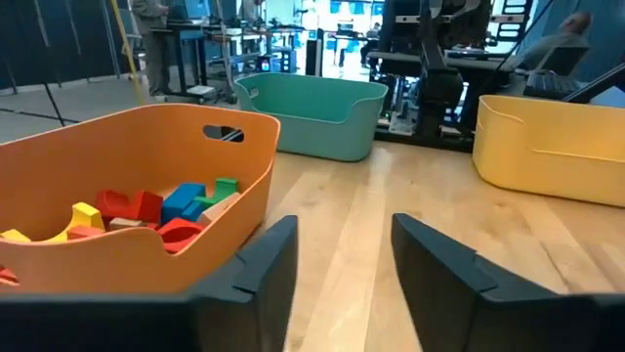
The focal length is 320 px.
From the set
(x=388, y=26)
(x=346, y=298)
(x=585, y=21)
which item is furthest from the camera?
(x=585, y=21)

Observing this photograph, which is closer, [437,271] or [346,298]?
[437,271]

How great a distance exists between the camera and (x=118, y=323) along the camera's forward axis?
0.036m

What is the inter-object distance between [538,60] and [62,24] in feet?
18.902

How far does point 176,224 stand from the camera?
32.0 cm

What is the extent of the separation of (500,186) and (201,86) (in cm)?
463.6

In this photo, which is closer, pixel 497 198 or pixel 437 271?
pixel 437 271

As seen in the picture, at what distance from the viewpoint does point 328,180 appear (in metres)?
0.506

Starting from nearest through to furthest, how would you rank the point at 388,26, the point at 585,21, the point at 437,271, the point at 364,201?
the point at 437,271, the point at 364,201, the point at 388,26, the point at 585,21

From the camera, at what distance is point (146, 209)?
330 millimetres

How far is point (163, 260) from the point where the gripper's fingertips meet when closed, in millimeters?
147

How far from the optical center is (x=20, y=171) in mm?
274

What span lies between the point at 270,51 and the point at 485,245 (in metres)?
4.915

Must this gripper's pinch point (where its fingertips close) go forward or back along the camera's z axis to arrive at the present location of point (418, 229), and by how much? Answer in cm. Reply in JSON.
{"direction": "back", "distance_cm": 1.8}

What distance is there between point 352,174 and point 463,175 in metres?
0.196

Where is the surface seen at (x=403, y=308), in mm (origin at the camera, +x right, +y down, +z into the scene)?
(79, 115, 281)

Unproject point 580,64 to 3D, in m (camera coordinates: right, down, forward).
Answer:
(2.638, -1.147, 3.110)

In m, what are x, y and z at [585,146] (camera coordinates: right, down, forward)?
(0.494, -0.061, 0.572)

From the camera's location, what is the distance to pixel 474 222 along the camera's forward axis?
41.5cm

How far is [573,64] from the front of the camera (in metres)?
3.028

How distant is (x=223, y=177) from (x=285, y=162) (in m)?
0.156

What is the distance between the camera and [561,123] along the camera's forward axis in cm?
57.4

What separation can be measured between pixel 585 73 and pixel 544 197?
364.4cm

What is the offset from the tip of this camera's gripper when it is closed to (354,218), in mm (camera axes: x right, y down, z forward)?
(40, 31, 299)

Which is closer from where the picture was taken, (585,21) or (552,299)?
(552,299)

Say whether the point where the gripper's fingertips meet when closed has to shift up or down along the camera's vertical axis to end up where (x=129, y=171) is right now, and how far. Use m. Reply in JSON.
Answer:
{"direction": "up", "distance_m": 0.029}

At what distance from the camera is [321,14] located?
4.315 metres
